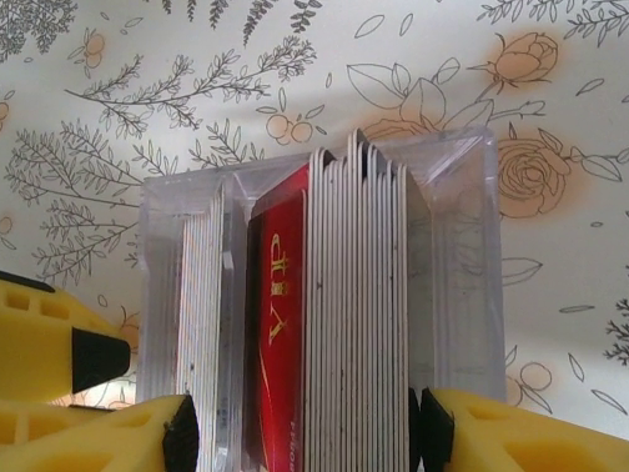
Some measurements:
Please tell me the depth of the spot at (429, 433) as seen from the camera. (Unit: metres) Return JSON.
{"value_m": 0.087}

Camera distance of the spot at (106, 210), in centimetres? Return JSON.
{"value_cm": 20.6}

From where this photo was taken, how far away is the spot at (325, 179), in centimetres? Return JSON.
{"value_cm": 10.4}

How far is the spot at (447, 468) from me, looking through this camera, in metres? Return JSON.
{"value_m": 0.079}

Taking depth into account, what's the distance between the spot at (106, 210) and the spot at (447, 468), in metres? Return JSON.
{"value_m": 0.175}

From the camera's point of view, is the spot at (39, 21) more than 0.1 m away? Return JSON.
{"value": true}

